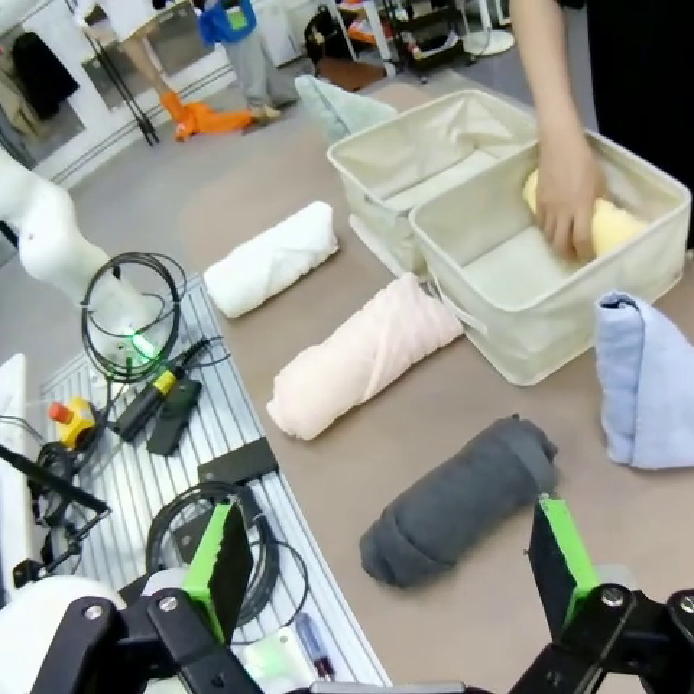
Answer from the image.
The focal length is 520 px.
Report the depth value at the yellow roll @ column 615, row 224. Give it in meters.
0.566 meters

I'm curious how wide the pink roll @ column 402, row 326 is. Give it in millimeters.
88 millimeters

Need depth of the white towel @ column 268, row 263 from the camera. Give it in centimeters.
74.2 centimeters

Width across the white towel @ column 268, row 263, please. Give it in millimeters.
91 millimeters

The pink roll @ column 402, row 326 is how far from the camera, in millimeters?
605 millimeters

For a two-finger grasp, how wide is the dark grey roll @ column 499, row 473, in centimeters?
8.0 centimeters

